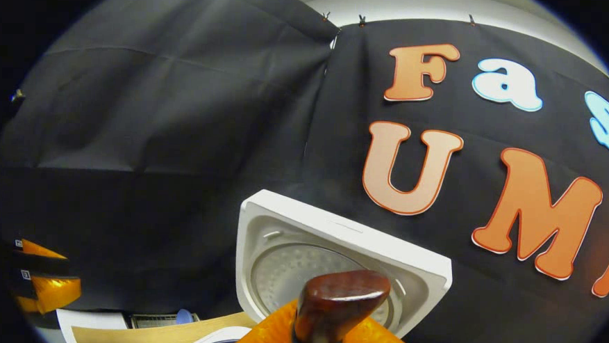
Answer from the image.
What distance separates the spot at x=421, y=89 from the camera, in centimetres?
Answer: 64.1 cm.
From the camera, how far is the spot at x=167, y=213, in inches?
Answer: 22.4 in.
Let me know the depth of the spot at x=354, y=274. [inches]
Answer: 2.9 in.
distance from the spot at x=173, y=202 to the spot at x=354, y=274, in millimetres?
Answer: 654 mm.
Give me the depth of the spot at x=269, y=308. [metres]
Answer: 0.242 m.
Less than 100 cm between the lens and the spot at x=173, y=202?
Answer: Yes.
